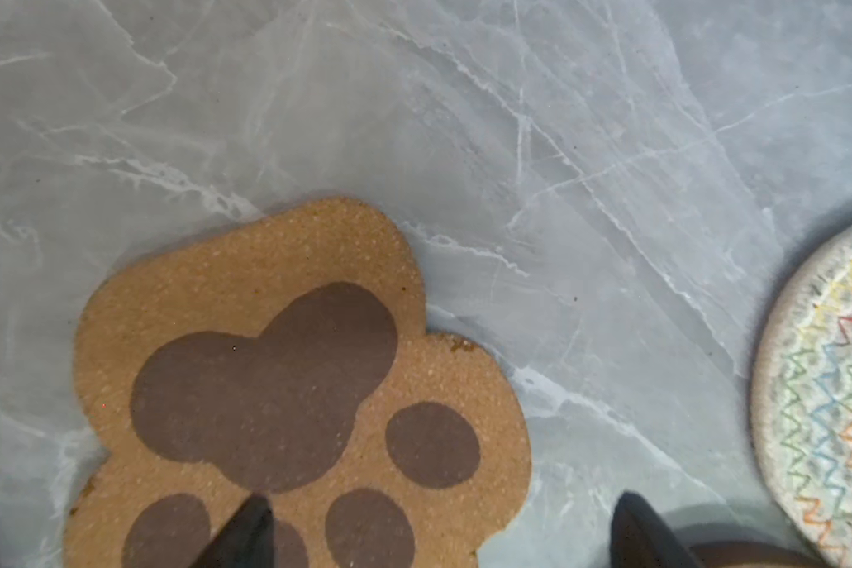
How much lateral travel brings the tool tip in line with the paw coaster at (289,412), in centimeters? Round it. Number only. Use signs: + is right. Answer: -4
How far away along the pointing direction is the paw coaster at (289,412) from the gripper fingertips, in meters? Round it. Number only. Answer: 0.04
